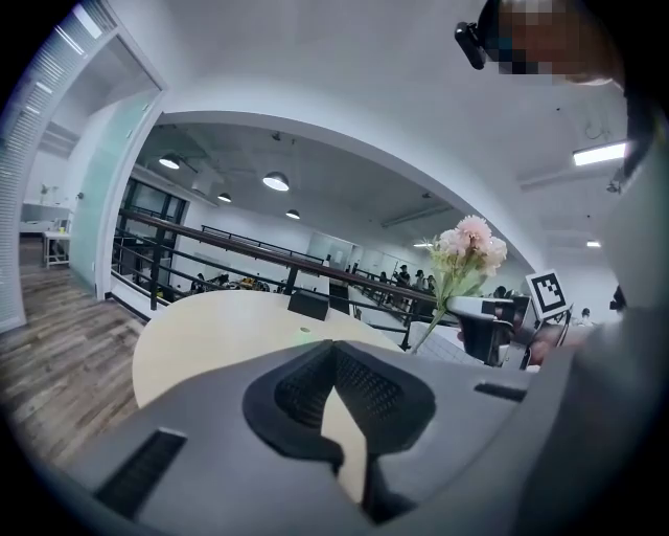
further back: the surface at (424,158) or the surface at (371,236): The surface at (371,236).
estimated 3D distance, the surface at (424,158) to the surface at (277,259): 5.8 ft.
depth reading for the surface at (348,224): 18.6 ft.
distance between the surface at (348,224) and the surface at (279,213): 8.3 ft.
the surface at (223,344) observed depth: 1.2 ft.
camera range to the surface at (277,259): 4.0 ft.
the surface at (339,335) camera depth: 2.3 ft.
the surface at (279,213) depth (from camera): 17.5 ft.
